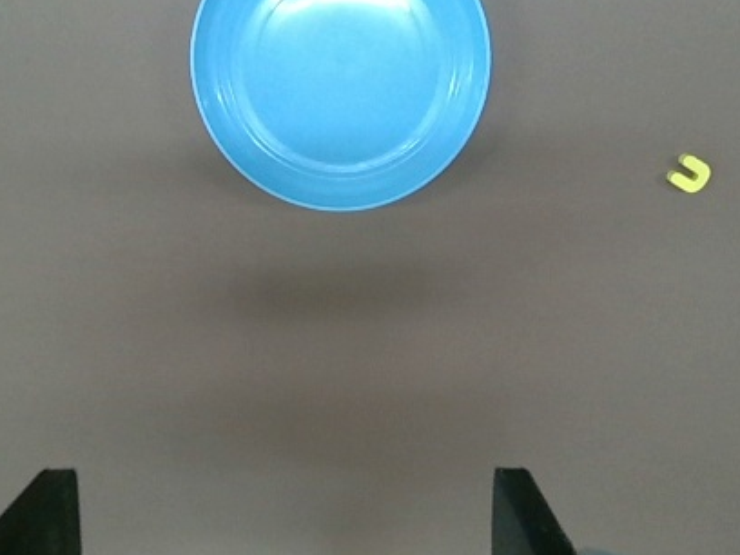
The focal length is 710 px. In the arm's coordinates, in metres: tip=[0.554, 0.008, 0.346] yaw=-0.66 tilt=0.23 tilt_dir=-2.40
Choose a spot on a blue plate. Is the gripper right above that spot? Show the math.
Blue plate: at (340, 48)
Spot straight below the gripper: (335, 154)
Offset right in the picture ≈ 0.006 m
Offset up in the picture ≈ 0.073 m
Picture right, in the arm's axes = (cos(yaw), sin(yaw)) = (cos(-0.66), sin(-0.66)) = (0.790, -0.613)
Picture up, in the arm's axes = (-sin(yaw), cos(yaw)) = (0.613, 0.790)
Move = offset right × picture right + offset up × picture up = 0.006 × (0.790, -0.613) + 0.073 × (0.613, 0.790) = (0.049, 0.054) m
Goal = tip + move = (0.554, 0.008) + (0.049, 0.054) = (0.603, 0.062) m
Length of the move = √(0.049² + 0.054²) = 0.073 m
Lined up (within 0.02 m)? 0.073 ≥ 0.02, so no
